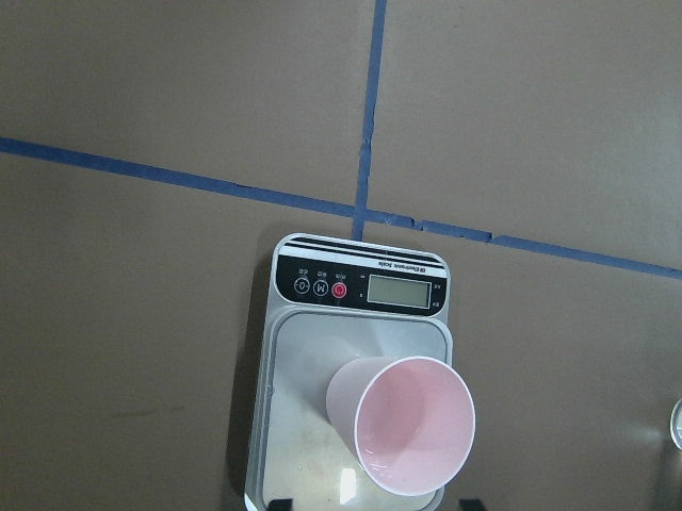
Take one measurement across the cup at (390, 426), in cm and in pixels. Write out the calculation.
Physical size ≈ 8.7 cm
Opposite edges: (334, 426), (474, 426)
Apparent size = 474 - 334 = 140 px
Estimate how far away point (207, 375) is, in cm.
36.1
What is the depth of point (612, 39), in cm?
51.1
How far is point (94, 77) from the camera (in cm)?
34.9
